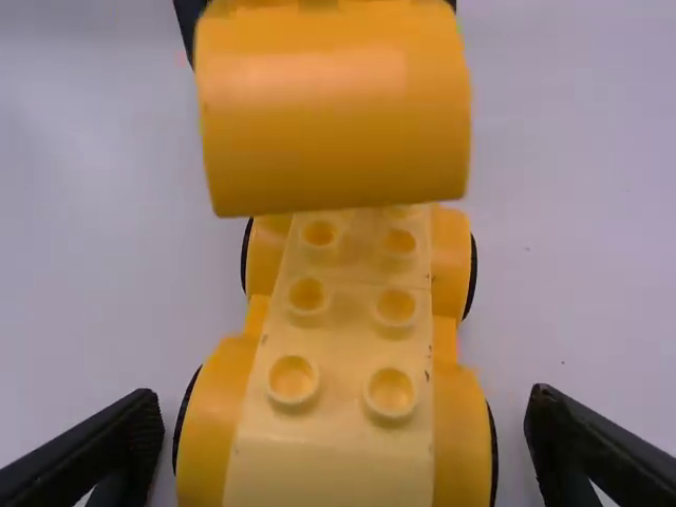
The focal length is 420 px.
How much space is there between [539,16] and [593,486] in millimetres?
302

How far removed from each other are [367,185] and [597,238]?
0.132 metres

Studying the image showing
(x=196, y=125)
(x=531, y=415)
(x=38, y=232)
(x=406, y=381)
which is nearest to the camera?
(x=406, y=381)

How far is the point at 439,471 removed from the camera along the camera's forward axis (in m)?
0.062

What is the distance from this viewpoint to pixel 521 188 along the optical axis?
0.165 metres

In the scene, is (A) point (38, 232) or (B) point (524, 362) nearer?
(B) point (524, 362)

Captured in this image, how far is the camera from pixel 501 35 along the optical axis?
0.848ft

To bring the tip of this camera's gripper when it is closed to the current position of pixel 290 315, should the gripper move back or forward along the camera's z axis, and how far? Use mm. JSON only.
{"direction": "back", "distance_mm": 25}

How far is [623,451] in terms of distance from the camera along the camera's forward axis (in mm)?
63

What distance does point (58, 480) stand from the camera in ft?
0.205

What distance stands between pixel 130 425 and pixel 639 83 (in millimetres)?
279

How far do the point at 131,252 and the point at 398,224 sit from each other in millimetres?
100

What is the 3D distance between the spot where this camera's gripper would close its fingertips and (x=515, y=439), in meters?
0.046

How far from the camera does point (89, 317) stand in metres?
0.124

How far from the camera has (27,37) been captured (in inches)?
9.56

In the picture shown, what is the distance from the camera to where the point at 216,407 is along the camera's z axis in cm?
6.5

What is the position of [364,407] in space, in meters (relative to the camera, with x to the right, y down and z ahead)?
(0.004, 0.022, 0.060)

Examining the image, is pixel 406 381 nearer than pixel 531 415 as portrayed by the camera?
Yes

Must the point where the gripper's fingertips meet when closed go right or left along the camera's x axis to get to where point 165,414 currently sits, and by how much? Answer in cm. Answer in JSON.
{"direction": "left", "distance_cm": 4.6}

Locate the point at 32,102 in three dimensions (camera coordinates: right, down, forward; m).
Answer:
(-0.149, -0.075, 0.198)

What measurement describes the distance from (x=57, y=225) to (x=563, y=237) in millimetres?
182

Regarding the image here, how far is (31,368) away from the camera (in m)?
0.113

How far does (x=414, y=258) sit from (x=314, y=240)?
2.0cm

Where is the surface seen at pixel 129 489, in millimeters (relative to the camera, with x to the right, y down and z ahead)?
(-42, 46, 82)

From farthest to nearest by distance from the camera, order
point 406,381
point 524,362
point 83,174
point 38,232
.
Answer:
1. point 83,174
2. point 38,232
3. point 524,362
4. point 406,381

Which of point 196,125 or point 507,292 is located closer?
point 507,292

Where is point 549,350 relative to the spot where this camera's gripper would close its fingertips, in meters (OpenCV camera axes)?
(0.061, -0.008, 0.025)
